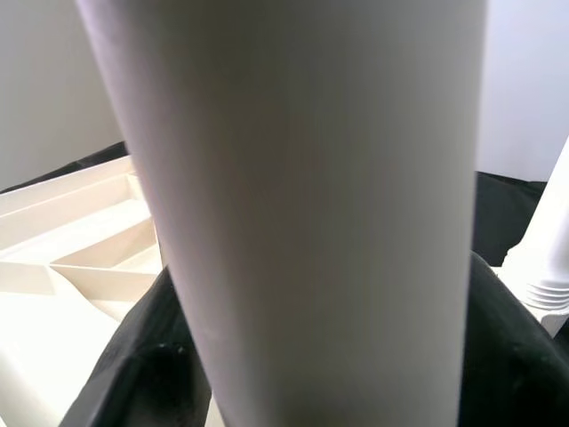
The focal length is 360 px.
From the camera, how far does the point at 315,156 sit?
0.153 feet

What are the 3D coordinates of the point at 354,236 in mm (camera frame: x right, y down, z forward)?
(10, 4, 51)

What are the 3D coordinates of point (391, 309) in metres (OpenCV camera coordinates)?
(0.017, 0.016, 0.056)

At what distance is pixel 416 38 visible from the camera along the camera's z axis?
0.141ft

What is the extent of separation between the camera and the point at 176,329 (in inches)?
2.54

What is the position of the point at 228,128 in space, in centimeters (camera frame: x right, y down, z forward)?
(-0.7, -1.0, 4.6)

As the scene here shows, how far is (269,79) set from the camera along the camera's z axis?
44 mm

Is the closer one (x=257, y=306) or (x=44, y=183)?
(x=257, y=306)

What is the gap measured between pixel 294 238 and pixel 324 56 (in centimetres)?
2.4

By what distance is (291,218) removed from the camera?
0.050m

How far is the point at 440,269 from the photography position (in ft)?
0.186

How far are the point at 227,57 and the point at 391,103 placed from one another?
0.021 m

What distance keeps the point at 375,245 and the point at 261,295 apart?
0.019 meters

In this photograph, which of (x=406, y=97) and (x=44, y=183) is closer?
(x=406, y=97)

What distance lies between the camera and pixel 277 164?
47 millimetres

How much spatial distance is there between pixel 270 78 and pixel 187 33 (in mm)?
11

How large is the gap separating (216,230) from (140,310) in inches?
1.15

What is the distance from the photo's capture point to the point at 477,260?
0.253ft

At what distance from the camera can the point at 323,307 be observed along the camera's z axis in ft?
0.182

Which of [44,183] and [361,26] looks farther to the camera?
[44,183]

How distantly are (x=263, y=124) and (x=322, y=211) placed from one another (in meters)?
0.014
